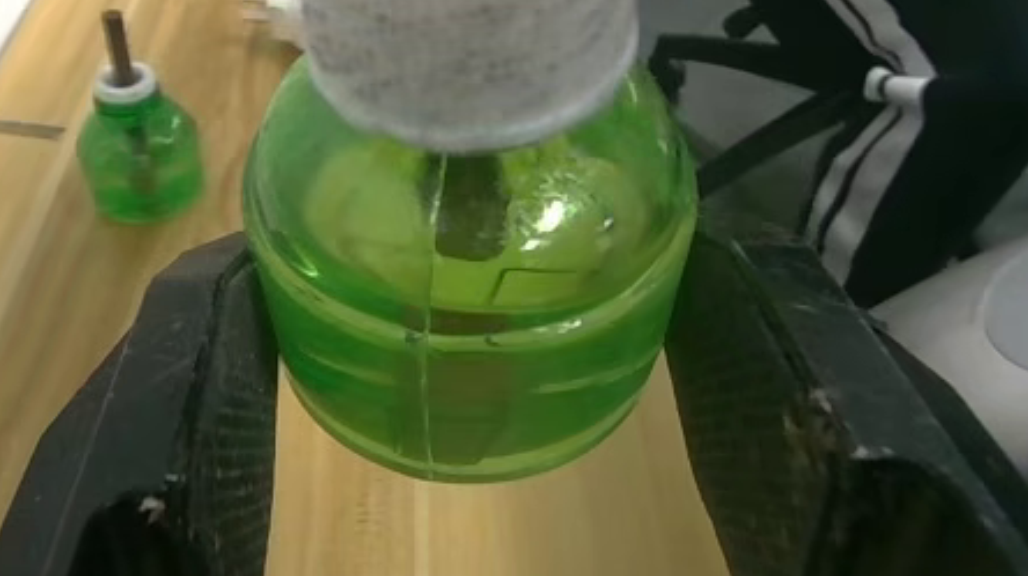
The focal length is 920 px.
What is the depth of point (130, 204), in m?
0.338
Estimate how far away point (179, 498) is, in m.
0.062
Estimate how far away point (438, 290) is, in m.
0.073
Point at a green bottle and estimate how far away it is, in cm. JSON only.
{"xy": [471, 308], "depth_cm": 7.3}
